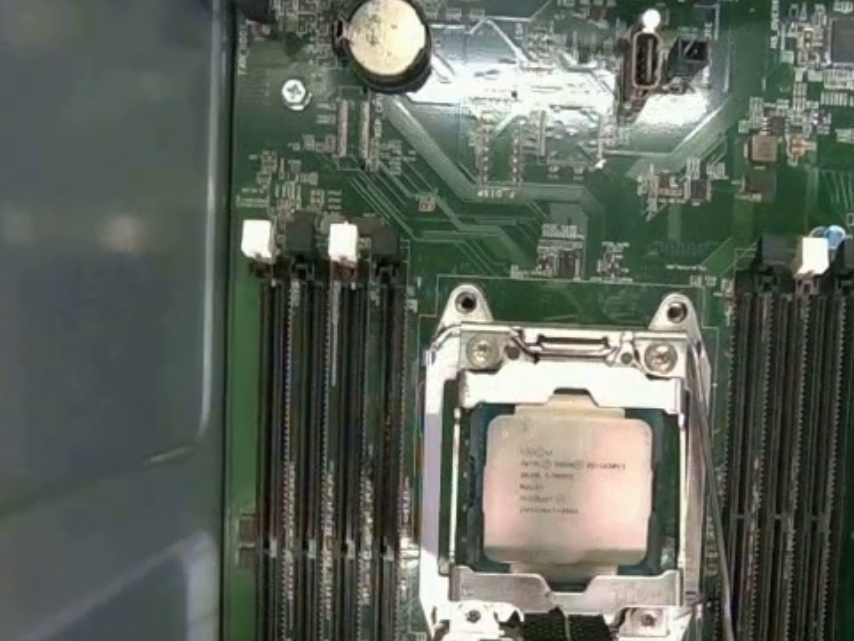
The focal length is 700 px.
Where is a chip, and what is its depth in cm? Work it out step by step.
Position in the image: (851, 36)
Endpoints: (850, 64), (853, 20)
Size in pixels = √((853 - 850)² + (64 - 20)²) = 44 px
Physical size ≈ 1.2 cm
Distance from the camera = focal length · physical size / size in pixels = 700 · 1.2 / 44 = 19.1 cm
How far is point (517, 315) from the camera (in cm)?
19.0
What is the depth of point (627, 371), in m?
0.185
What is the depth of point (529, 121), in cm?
18.8
